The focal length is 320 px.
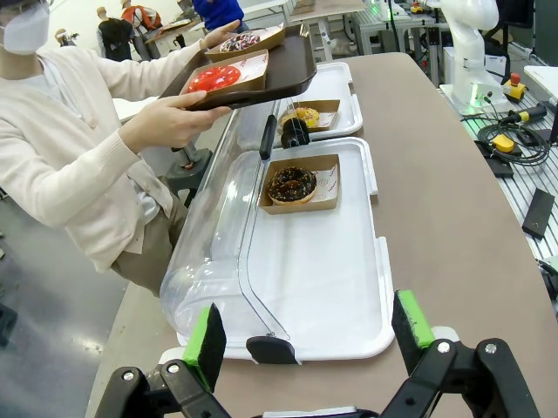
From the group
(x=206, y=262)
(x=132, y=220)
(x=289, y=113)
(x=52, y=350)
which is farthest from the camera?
(x=52, y=350)

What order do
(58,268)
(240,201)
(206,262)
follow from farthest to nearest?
(58,268)
(240,201)
(206,262)

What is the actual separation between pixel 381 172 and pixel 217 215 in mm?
376

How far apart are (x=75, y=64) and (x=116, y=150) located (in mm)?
334

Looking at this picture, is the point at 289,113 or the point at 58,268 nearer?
the point at 289,113

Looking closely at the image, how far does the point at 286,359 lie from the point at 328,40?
2.254 m

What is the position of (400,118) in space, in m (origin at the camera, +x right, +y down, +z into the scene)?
(0.295, -0.228, 0.700)

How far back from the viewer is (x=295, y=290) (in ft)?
1.493

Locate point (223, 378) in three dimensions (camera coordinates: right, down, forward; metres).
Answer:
(-0.074, 0.225, 0.388)

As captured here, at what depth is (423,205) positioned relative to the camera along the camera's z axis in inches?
19.94

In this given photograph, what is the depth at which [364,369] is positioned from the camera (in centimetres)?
35.2

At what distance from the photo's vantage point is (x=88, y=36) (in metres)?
3.420

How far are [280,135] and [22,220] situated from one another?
369.9 centimetres

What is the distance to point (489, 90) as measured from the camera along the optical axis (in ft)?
2.764

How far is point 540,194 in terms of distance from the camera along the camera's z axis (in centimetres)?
58.7

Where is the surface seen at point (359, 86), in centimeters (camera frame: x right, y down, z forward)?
(24.1, -37.6, 86.5)

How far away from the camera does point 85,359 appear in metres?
1.453

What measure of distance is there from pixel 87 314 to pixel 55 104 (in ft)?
5.518

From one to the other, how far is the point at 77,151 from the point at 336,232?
0.496 metres

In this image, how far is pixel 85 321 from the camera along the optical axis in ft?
5.412

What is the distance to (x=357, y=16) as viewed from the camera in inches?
84.83

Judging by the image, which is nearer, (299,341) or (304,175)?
(299,341)

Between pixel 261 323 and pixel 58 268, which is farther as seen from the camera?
pixel 58 268
